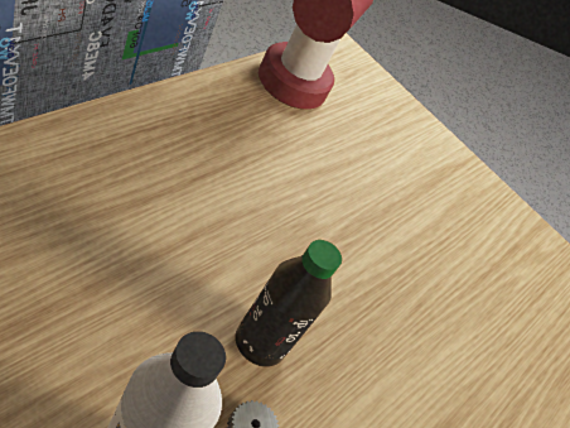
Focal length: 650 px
The bottle at pixel (160,421) — depth? Measure in mm.
Answer:
380
Tell me the distance between the point at (314,99) and the bottle at pixel (160,421). Measure in mm.
Answer:
577
Depth to the point at (245,419), please. Measure in mm.
Answer:
547
Tell me the distance from the viewpoint to the point at (314,99). Measure in mm.
Answer:
874
Guess how far the point at (32,301) is from the lens. Measure in mm.
Answer:
557
Determine the distance from the point at (245,419) to the point at (136,261). Measure in mm.
Answer:
188
How far apart, point to point, are the point at (320,248) and the point at (294,288)? Measure in mm.
Answer:
40
